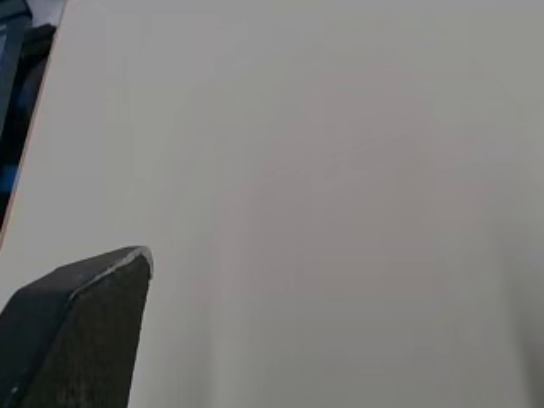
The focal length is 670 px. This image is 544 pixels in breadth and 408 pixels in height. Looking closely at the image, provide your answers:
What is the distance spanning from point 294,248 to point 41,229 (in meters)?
0.091

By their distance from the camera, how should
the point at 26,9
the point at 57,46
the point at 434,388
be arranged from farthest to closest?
1. the point at 26,9
2. the point at 57,46
3. the point at 434,388

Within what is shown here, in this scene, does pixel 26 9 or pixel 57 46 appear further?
pixel 26 9

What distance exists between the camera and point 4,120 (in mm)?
510

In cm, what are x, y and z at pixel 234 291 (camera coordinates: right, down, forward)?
(-1.0, 2.4, 18.6)

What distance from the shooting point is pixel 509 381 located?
0.147 meters

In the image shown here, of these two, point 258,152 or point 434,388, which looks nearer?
point 434,388

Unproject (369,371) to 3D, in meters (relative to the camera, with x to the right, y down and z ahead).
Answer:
(0.023, 0.040, 0.160)

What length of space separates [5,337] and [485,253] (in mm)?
126

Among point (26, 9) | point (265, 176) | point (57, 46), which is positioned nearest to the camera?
point (265, 176)

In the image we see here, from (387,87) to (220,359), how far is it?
3.88 inches

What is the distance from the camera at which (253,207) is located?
0.201m

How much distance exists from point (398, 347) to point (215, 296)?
5.4 cm

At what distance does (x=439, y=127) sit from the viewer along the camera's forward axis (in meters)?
0.195

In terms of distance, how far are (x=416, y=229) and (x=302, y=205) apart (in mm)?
35

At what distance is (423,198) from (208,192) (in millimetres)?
67

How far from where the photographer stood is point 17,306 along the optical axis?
7.5 centimetres

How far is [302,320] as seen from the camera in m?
0.174

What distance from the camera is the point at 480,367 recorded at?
15.1cm

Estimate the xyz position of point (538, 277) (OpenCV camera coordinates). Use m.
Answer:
(0.064, 0.018, 0.159)

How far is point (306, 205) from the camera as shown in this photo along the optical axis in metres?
0.195

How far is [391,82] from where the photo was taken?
0.213m

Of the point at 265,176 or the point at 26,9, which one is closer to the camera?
the point at 265,176
